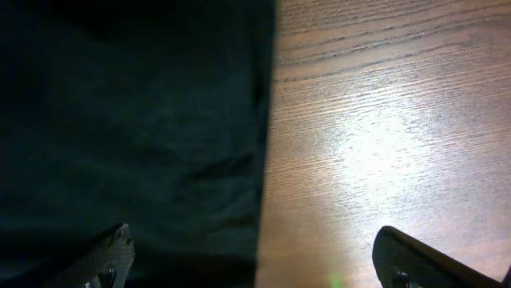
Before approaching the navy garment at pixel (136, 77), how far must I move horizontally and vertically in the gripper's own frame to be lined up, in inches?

3.0 in to the left, 1.6 in up

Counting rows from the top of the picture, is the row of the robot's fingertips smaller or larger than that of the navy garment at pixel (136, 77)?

larger

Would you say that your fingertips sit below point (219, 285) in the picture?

no

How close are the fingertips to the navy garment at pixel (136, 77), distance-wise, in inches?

approximately 5.0 in

